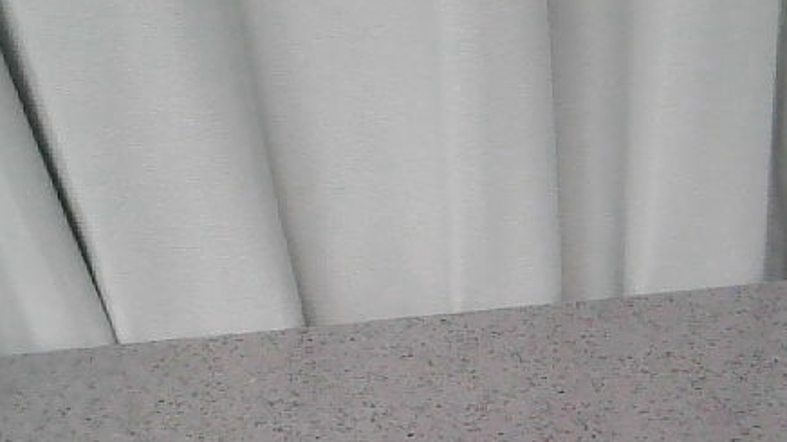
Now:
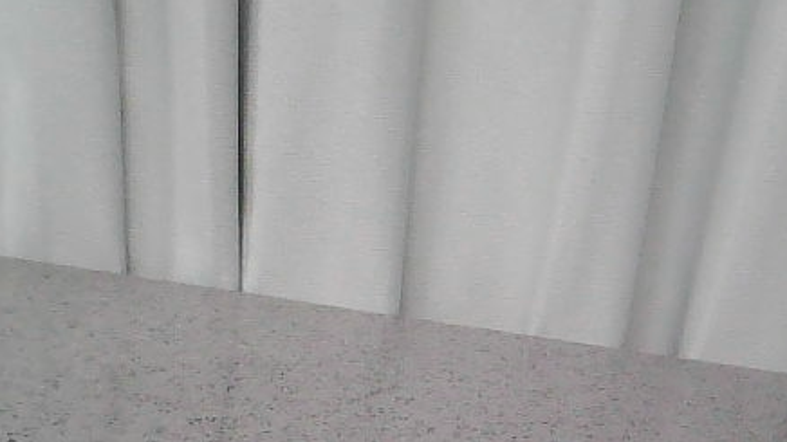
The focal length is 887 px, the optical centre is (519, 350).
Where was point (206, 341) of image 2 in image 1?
out of view
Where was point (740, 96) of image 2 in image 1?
out of view
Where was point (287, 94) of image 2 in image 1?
[89, 119]
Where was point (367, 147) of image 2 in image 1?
[206, 155]
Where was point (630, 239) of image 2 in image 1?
[542, 186]
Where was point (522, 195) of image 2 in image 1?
[407, 160]
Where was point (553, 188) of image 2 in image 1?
[440, 147]
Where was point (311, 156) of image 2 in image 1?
[143, 181]
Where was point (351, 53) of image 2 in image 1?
[148, 52]
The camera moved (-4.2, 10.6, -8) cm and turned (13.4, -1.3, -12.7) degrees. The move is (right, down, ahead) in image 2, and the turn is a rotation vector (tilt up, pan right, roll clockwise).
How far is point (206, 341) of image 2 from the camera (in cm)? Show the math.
Match in image 1: out of view, so can't triangulate
Depth by eye ≈ 51.6 cm
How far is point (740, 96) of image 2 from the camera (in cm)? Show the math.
Match in image 1: out of view, so can't triangulate
Depth by eye ≈ 56.3 cm
